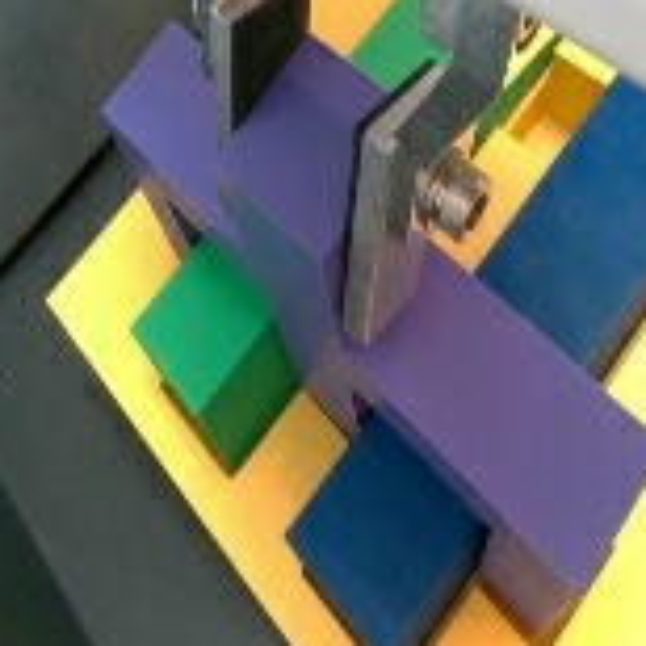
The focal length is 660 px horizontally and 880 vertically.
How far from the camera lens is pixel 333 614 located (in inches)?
7.57

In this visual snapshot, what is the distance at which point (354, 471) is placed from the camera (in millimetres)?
171

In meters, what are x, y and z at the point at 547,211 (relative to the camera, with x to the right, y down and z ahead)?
(0.065, -0.024, 0.199)

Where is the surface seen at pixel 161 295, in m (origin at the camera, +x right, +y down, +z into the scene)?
(-0.047, -0.006, 0.190)

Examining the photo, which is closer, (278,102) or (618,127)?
(278,102)

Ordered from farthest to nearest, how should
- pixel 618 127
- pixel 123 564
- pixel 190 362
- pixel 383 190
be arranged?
1. pixel 123 564
2. pixel 618 127
3. pixel 190 362
4. pixel 383 190

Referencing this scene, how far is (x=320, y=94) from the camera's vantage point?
0.153 meters

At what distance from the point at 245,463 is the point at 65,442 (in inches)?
4.64

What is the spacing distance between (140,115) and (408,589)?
131 millimetres

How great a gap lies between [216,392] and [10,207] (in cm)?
20.0

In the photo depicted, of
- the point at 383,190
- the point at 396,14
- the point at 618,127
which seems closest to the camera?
the point at 383,190

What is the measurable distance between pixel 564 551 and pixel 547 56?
0.162 m

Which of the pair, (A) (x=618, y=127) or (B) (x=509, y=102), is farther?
(B) (x=509, y=102)

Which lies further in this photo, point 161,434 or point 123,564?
point 123,564

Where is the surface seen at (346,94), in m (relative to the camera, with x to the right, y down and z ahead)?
(0.005, -0.039, 0.151)

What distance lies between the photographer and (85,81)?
1.089ft

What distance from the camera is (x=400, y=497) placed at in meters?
0.168

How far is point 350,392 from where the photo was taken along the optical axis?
0.180 metres

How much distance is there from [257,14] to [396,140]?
4.4cm

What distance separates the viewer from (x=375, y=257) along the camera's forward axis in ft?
0.441

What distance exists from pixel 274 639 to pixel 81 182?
8.18 inches

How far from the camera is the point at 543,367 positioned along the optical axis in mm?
158

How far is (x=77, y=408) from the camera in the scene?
0.293 m
